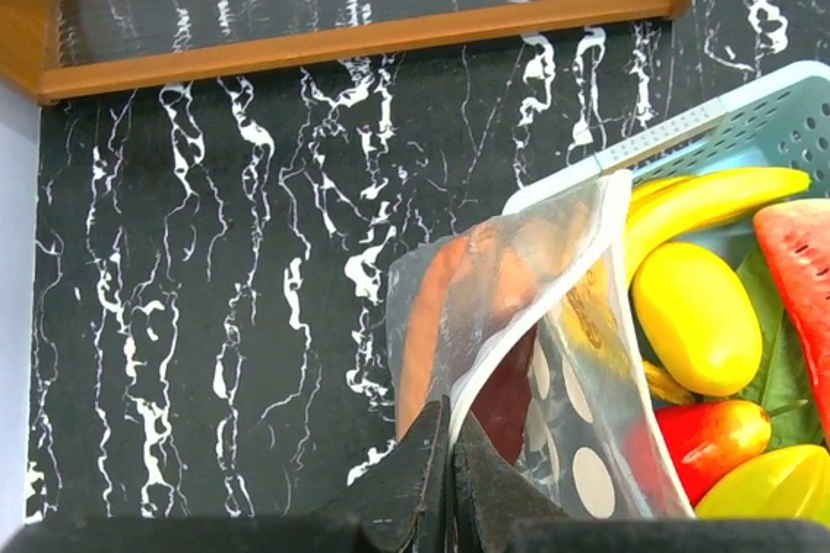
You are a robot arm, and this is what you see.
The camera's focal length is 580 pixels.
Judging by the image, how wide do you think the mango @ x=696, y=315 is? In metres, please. It's about 0.059 metres across.
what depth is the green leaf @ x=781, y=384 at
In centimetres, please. It's 32.7 centimetres away.
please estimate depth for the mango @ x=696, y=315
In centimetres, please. 31.2 centimetres from the camera.
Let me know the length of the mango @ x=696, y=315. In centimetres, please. Probably 9.8 centimetres.
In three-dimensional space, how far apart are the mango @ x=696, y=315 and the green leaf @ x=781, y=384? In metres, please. Roughly 0.069 metres in a straight line.
